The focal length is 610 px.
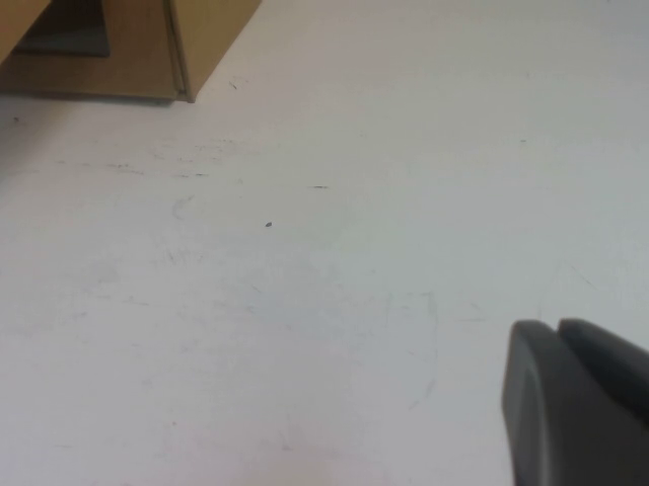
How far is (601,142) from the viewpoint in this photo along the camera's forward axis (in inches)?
16.67

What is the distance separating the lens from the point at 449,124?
44.8cm

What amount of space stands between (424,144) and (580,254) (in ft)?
0.454

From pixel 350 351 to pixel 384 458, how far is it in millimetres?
56

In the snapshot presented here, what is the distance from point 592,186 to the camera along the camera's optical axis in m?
0.384

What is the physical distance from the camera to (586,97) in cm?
47.2

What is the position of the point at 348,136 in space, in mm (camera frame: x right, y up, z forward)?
(24, 87, 439)

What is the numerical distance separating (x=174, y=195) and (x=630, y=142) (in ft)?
1.013

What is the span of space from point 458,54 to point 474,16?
0.305 ft

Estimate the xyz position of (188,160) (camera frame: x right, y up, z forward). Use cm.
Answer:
(-8.7, 6.6, 41.9)

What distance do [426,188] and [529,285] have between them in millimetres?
98

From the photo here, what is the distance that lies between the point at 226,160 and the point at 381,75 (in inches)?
6.78

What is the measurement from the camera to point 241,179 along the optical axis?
15.75 inches

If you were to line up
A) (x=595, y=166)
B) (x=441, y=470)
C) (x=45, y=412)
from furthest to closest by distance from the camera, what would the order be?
1. (x=595, y=166)
2. (x=45, y=412)
3. (x=441, y=470)

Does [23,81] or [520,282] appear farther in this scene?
[23,81]

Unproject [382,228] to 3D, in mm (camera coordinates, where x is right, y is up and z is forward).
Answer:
(40, 17, 358)

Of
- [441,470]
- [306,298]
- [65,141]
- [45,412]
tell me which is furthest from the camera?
[65,141]

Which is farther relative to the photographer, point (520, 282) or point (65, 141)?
point (65, 141)

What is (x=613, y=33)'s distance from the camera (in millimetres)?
567

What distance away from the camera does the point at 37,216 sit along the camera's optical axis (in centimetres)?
37.5

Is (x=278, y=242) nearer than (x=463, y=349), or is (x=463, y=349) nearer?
(x=463, y=349)

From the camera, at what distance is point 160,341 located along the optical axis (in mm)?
297

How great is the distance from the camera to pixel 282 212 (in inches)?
14.65
